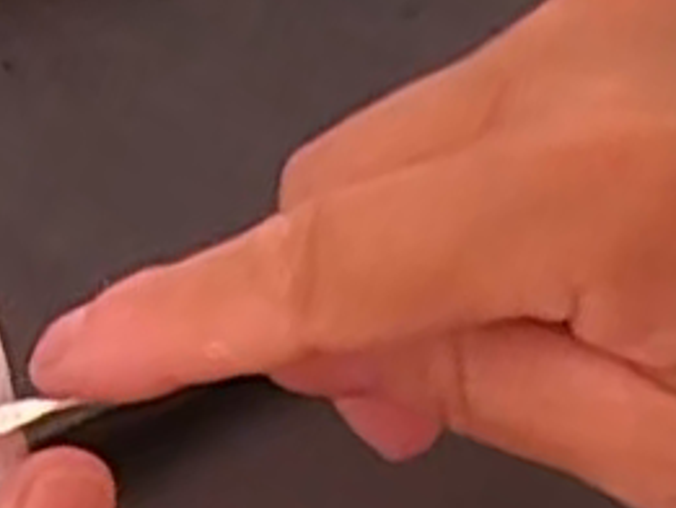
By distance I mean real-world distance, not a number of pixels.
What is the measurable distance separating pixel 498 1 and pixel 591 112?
232 mm

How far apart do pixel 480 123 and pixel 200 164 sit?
0.605 feet

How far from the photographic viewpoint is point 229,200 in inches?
14.66

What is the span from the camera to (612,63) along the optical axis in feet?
0.633

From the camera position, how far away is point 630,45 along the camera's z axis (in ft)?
0.638

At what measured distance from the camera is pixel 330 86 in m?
0.394

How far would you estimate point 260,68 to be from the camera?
15.74 inches

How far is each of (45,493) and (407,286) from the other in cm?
5.8

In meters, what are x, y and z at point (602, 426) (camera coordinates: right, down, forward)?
(0.033, 0.022, 0.208)

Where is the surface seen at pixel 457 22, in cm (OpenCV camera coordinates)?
(2.9, -5.7, 41.2)

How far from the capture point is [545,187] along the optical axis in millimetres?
189

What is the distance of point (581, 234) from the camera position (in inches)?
7.46

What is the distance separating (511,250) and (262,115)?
202 mm

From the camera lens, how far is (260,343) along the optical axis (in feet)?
0.676

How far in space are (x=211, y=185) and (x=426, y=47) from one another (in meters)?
0.067

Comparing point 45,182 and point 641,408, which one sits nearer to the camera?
point 641,408

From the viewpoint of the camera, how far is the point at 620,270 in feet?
0.624

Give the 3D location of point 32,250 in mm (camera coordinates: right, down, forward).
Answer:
(-68, -1, 365)

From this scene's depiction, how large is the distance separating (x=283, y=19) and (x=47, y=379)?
205 mm
